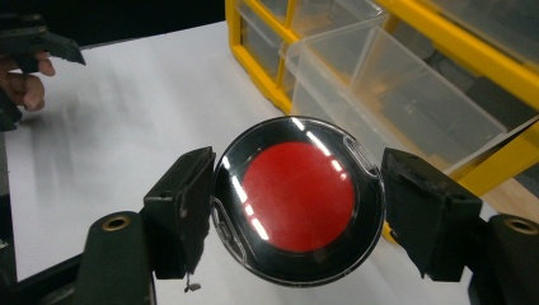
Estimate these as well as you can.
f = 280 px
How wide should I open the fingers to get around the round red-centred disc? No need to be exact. approx. 3 cm
